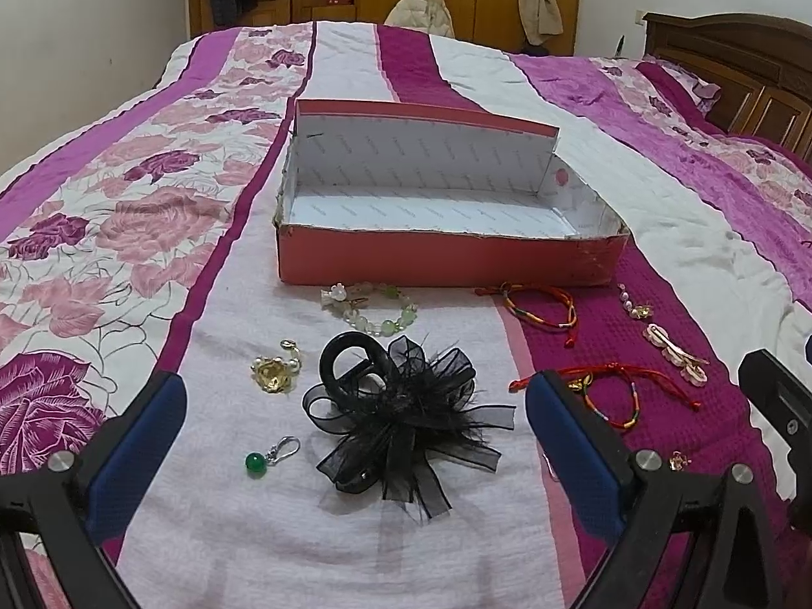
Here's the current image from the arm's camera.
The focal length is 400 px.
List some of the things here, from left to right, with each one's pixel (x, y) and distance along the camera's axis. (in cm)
- green bead earring: [256, 463]; 16.0 cm
- gold pendant: [273, 375]; 20.4 cm
- red cardboard box: [395, 194]; 38.0 cm
- black ribbon hair tie: [397, 406]; 15.5 cm
- red braided bracelet: [578, 379]; 20.0 cm

